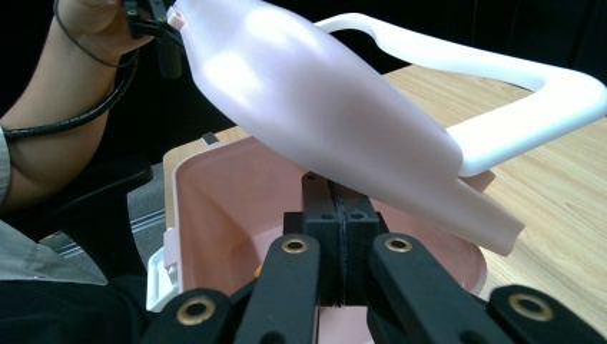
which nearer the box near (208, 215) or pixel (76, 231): the box near (208, 215)
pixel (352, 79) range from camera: 76 mm
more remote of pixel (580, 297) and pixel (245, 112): pixel (580, 297)
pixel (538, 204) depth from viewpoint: 326 mm
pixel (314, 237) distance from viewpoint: 79 mm
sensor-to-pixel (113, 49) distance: 315 mm
